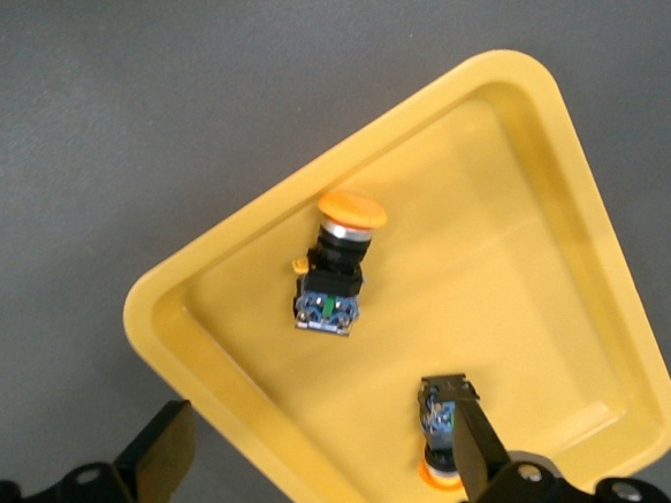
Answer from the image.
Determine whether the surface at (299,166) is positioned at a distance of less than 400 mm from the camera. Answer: yes
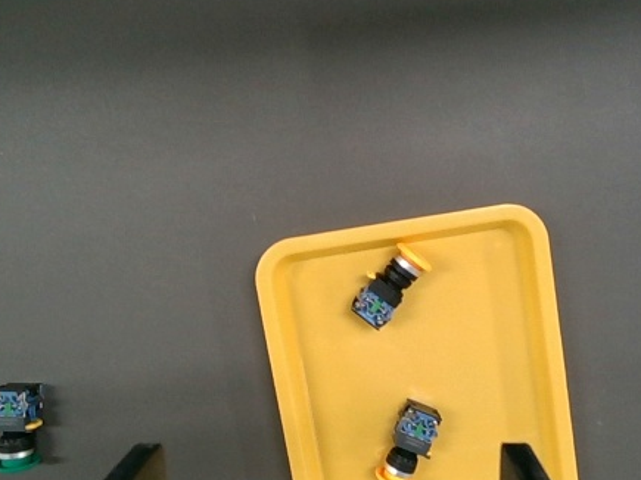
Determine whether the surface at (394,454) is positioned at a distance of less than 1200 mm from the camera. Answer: yes
